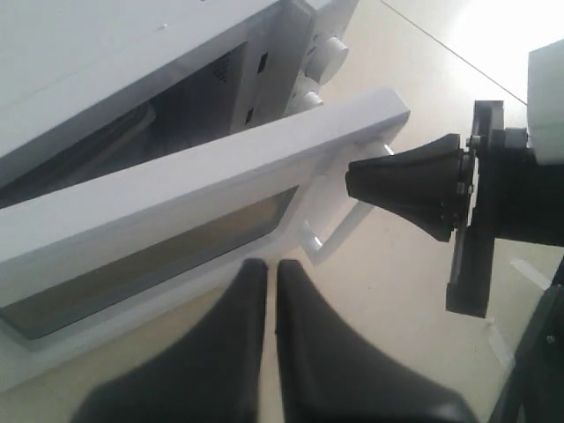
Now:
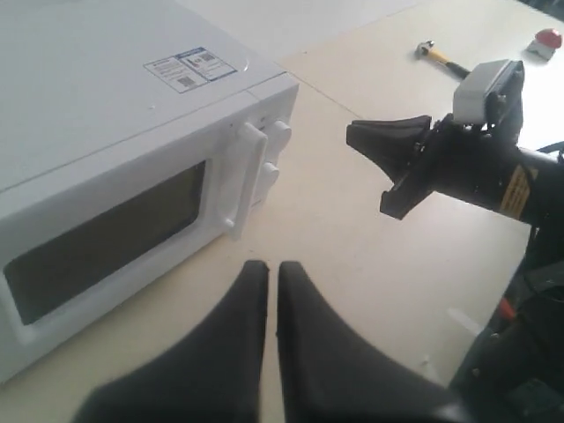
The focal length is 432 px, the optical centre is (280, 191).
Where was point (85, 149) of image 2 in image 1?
[67, 107]
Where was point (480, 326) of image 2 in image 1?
[547, 280]
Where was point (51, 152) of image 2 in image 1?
[13, 116]
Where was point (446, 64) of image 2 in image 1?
out of view
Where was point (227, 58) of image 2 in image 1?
out of view
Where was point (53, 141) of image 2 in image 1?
[14, 94]
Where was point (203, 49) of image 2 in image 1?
out of view
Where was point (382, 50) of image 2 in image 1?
out of view
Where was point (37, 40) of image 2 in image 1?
out of view
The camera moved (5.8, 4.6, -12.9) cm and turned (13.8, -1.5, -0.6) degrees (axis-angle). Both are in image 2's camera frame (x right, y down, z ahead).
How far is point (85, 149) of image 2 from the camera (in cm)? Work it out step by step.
Match in image 1: (67, 107)
Lens distortion: small
Without the rotation = (67, 107) rotated by (-13.8, 1.5, 0.6) degrees = (85, 210)
Shift in y = 210 − 149 = 61 px
Pixels from centre = 210 − 191 = 19 px
Depth = (focal length × move down − pixels from centre × move ahead) ÷ shift = (432 × 4.6 − 19 × (-12.9)) ÷ 61 = (1987.2 − (-245.1)) ÷ 61 = 2232.3 ÷ 61 = 36.6 cm
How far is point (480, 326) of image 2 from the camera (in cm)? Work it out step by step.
Match in image 1: (547, 280)
Lens distortion: small
Without the rotation = (547, 280) rotated by (-13.8, 1.5, 0.6) degrees = (585, 403)
Shift in x = 585 − 480 = 105 px
Pixels from centre = 585 − 280 = 305 px
Depth = (focal length × move right − pixels from centre × move ahead) ÷ shift = (432 × 5.8 − 305 × (-12.9)) ÷ 105 = (2505.6 − (-3934.5)) ÷ 105 = 6440.1 ÷ 105 = 61.3 cm
